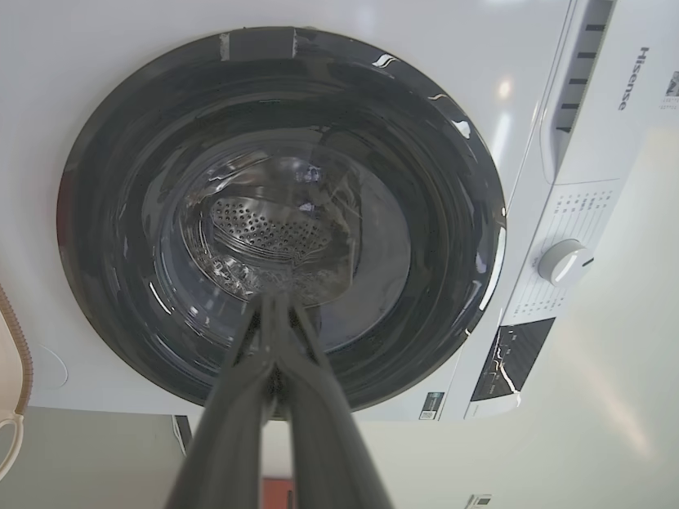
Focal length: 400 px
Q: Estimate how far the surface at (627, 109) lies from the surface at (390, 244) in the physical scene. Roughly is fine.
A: 0.26 m.
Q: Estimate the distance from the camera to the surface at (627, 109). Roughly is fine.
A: 0.41 m.
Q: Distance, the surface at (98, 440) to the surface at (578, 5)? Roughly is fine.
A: 1.15 m.
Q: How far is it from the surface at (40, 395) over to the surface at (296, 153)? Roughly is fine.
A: 0.59 m.
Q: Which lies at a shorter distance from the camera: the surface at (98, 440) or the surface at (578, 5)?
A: The surface at (578, 5).
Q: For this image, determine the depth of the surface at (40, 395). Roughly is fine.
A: 0.59 m.
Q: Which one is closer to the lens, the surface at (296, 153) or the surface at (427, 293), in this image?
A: The surface at (296, 153).
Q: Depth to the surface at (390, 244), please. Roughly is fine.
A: 0.47 m.
